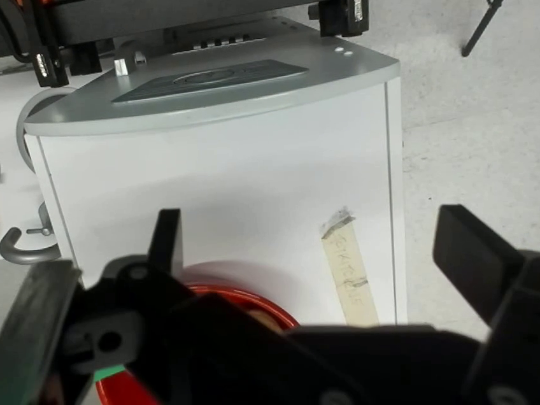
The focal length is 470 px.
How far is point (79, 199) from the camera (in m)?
0.339
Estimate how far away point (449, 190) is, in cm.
116.6
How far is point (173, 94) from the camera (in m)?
0.307
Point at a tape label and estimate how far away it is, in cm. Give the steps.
Pixel: (349, 271)
Endpoints: (331, 273), (363, 265)
Span in the image = sqrt((363 - 331)**2 + (273 - 265)**2) = 33 px
True span ~ 2.4 cm
Distance from the camera = focal length * true span / span in the image = 470 * 2.4 / 33 = 34.2 cm
